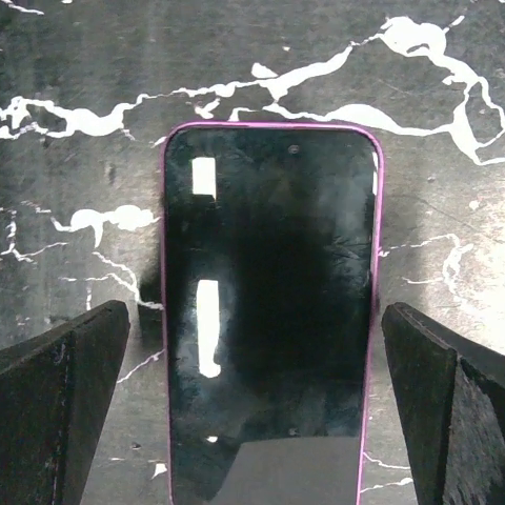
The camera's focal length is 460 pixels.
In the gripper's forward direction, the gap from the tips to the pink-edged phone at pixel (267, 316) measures 0.6 centimeters.
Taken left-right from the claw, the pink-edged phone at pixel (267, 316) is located 0.4 centimeters to the right.
